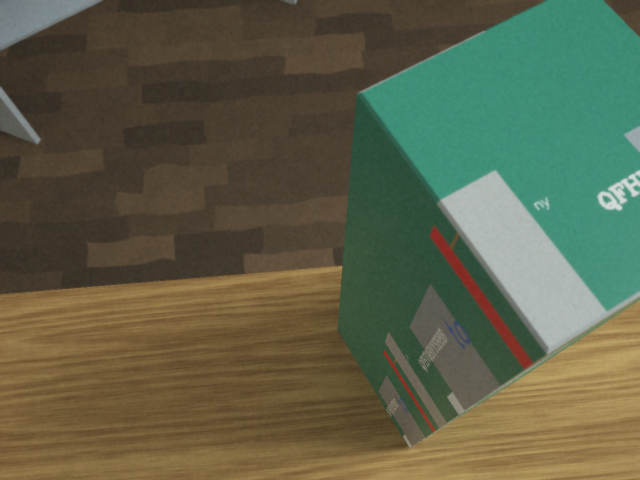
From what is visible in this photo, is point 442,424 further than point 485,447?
No

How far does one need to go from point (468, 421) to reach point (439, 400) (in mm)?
117

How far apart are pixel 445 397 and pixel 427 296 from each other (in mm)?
51

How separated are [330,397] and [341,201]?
1.047 m

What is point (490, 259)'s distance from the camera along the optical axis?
5.06 inches

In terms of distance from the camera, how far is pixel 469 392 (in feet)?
0.586

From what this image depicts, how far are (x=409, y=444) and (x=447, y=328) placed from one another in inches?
6.26

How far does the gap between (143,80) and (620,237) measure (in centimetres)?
147.9

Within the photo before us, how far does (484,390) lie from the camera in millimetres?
166

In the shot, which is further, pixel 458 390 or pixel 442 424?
pixel 442 424

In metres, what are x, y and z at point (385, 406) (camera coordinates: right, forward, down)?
(0.033, 0.317, 0.083)

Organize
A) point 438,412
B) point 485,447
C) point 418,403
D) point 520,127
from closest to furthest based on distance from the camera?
point 520,127, point 438,412, point 418,403, point 485,447

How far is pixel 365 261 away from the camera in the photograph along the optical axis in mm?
213

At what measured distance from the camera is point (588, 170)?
0.447 ft

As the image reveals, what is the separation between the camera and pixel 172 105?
1.454 m

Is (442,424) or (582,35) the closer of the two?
(582,35)

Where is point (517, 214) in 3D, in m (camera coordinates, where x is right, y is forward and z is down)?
(0.041, 0.132, -0.005)

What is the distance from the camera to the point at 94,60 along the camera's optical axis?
59.22 inches

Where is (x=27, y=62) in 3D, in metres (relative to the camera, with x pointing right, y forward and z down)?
(-0.692, 1.503, -0.420)

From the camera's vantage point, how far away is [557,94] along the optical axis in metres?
0.144

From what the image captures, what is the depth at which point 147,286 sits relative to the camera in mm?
348

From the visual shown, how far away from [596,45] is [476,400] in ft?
0.317

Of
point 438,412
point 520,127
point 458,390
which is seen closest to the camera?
point 520,127
